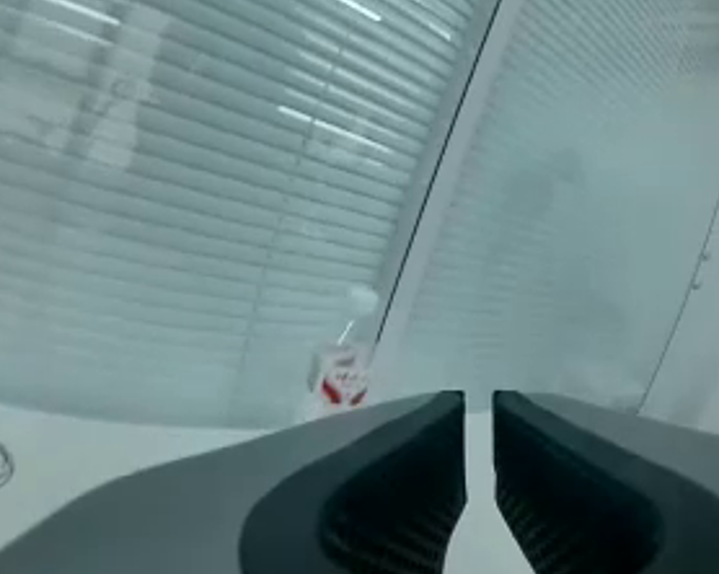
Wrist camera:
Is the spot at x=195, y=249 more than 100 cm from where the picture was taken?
nope
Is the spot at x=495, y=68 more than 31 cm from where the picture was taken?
yep
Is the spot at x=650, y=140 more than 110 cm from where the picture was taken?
nope
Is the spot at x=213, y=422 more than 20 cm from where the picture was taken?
yep
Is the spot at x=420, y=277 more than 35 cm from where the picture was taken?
yep
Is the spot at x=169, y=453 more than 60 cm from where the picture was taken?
nope
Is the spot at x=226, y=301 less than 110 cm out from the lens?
yep
